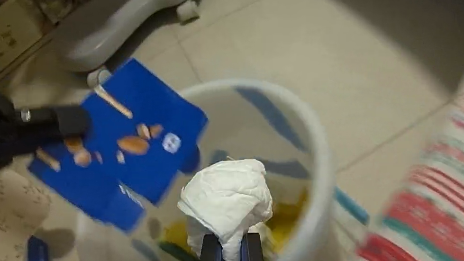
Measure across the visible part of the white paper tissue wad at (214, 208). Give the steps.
Real size ≈ 2.5 cm
Edge pixels: (181, 192), (251, 227)
Apparent size = √((251 − 181)² + (227 − 192)²) = 78 px
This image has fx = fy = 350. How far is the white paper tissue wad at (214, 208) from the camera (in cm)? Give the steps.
Distance from the camera = focal length × real size / apparent size = 350 × 2.5 / 78 = 11.2 cm
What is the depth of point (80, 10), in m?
1.095
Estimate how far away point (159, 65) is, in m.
0.874
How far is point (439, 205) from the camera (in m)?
0.147
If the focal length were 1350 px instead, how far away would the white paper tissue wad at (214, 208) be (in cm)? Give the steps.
Distance from the camera = focal length × real size / apparent size = 1350 × 2.5 / 78 = 43.3 cm
